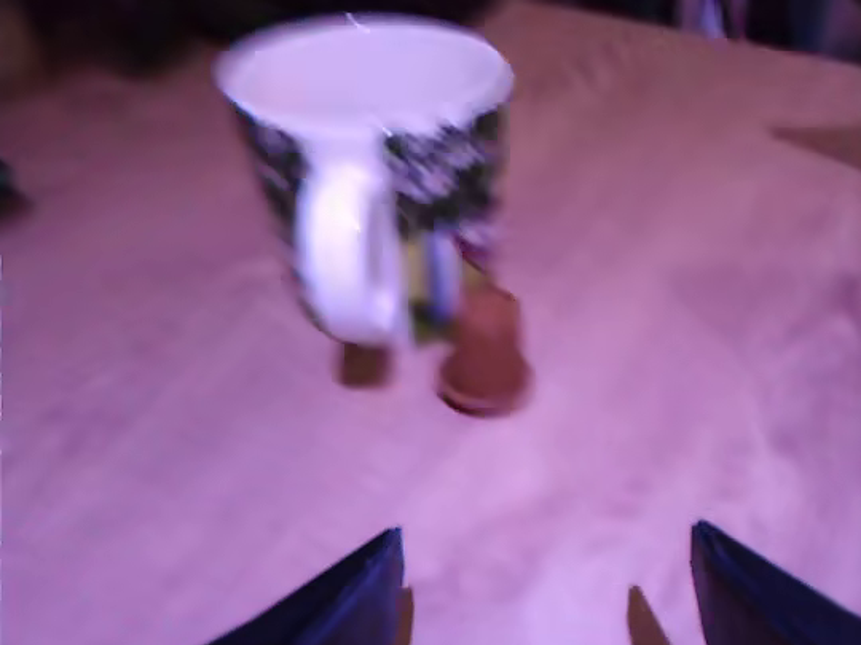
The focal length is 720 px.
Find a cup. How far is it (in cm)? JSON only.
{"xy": [362, 218], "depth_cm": 18.5}
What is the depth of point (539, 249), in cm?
28.0
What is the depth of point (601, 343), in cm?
24.0
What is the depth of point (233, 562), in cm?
17.9
